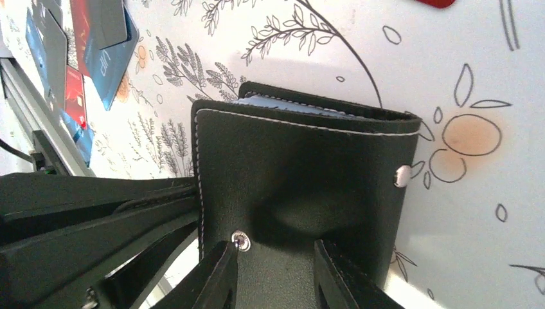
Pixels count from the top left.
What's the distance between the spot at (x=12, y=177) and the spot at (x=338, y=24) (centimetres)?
12.5 cm.
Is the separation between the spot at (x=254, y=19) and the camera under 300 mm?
Yes.
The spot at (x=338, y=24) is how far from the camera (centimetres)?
8.9 cm.
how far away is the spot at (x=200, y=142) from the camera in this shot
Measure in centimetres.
10.5 cm.
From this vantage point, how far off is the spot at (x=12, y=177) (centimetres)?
9.8 cm.
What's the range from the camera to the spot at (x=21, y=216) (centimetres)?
9.0 cm.
